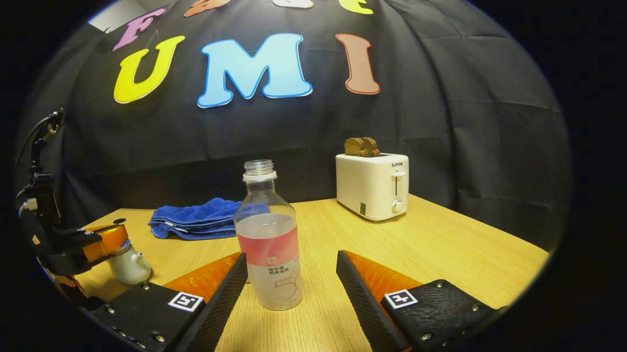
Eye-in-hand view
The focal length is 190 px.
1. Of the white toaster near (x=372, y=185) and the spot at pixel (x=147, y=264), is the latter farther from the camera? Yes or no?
No
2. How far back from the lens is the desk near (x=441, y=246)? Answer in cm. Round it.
28
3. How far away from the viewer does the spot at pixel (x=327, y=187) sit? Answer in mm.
653
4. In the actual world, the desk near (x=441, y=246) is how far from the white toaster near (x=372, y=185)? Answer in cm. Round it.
22
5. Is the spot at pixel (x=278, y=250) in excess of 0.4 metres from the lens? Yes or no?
No
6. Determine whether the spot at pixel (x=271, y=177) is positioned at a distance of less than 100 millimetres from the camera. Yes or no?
No
